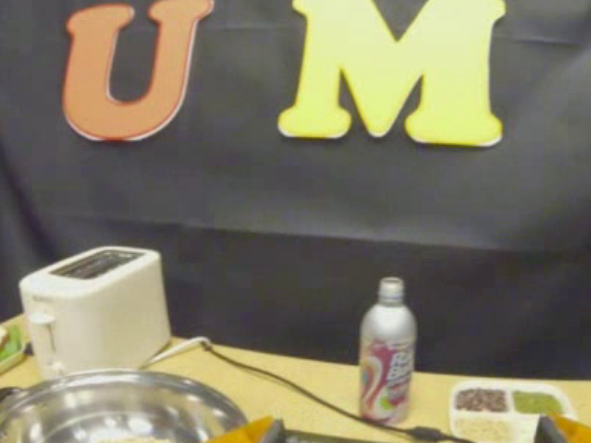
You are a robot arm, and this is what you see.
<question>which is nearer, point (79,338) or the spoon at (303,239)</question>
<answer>no spoon visible</answer>
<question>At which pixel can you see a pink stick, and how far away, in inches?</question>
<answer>not found</answer>
